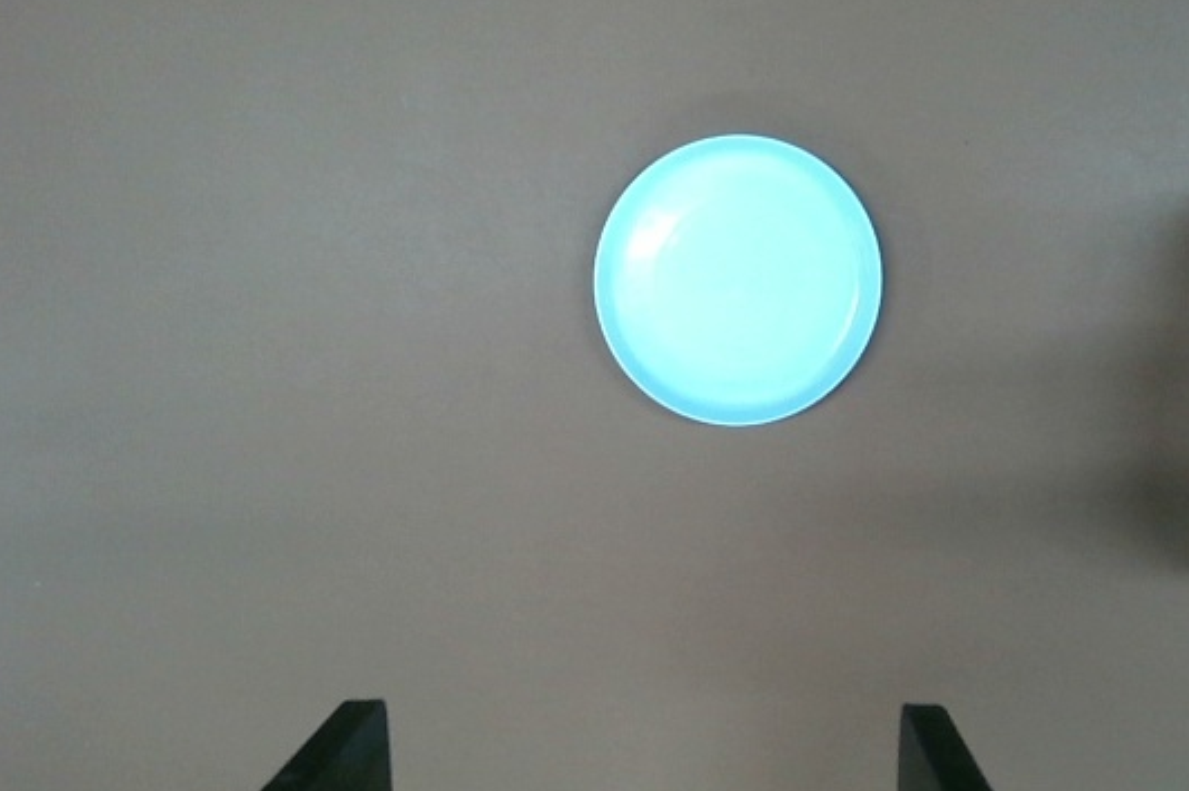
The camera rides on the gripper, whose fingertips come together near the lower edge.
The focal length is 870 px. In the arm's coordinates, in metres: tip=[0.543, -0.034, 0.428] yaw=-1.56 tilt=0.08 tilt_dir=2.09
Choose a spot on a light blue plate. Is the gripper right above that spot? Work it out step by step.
Light blue plate: pixel (738, 258)
Spot straight below the gripper: (729, 434)
Gap right in the picture ~ 0.008 m
Gap up in the picture ~ 0.118 m
Picture right, in the arm's axes = (cos(yaw), sin(yaw)) = (cos(-1.56), sin(-1.56)) = (0.011, -1.000)
Picture up, in the arm's axes = (-sin(yaw), cos(yaw)) = (1.000, 0.011)
Move = gap right * picture right + gap up * picture up = 0.008 * (0.011, -1.000) + 0.118 * (1.000, 0.011) = (0.118, -0.007) m
New position = tip + move = (0.543, -0.034) + (0.118, -0.007) = (0.661, -0.041) m
Length of the move = sqrt(0.118**2 + (-0.007)**2) = 0.118 m
Lined up (within 0.02 m)? 0.118 >= 0.02, so no
